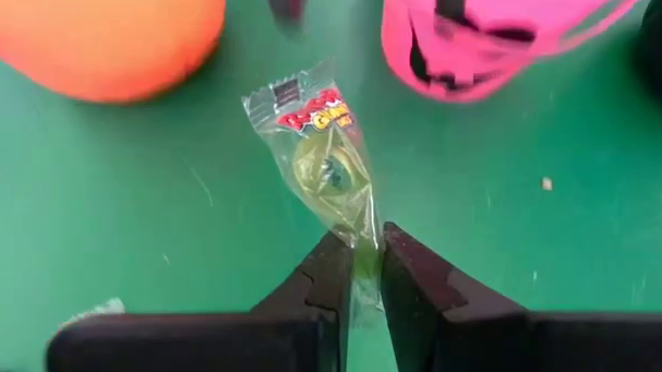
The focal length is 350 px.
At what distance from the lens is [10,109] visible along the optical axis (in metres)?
0.247

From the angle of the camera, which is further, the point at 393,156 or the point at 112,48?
the point at 393,156

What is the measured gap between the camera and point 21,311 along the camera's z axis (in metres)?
0.206

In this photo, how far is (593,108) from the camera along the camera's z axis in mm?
279

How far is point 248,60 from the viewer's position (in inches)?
10.71

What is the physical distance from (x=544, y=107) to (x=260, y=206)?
0.231 m

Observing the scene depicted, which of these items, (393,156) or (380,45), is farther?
(380,45)

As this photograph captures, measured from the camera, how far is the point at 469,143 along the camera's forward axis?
0.261 m

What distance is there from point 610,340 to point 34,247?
0.926 feet

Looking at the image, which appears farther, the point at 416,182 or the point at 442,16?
the point at 416,182

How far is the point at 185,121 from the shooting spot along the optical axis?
25.2 cm

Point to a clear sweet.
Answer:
(323, 154)

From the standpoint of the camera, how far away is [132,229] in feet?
0.739

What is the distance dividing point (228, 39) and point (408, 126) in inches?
6.16

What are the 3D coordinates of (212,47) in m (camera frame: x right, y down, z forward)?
(-0.088, -0.103, 0.259)

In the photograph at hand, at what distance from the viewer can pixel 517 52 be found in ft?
0.661

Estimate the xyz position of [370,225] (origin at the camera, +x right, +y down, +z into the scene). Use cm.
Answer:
(1.2, 1.2, 10.9)

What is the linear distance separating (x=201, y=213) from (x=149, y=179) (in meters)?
0.044
